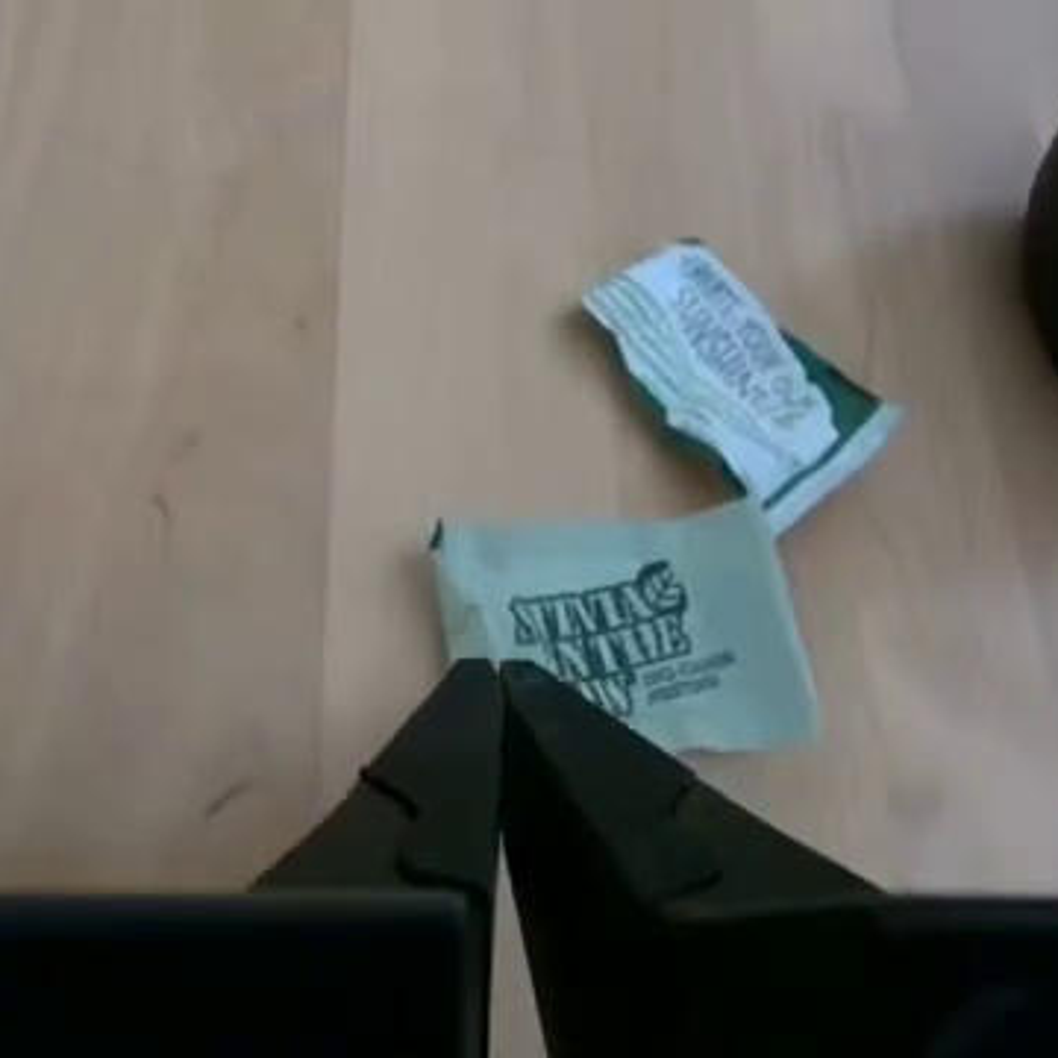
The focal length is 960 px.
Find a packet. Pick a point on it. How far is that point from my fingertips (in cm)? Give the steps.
Where the fingertips would meet: pixel (482, 694), depth ≈ 10.9 cm
Packet: pixel (756, 401), depth ≈ 15.6 cm
Forward = object depth - fingertip depth = 15.6 - 10.9 = 4.7 cm
Right of the fingertips ≈ 5.0 cm
Down from the fingertips ≈ -4.0 cm
Total distance = √(forward² + right² + down²) = √(4.7² + 5.0² + (-4.0)²) = 7.9 cm
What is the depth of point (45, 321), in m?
0.117
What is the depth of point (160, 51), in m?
0.140
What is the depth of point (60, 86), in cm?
13.0
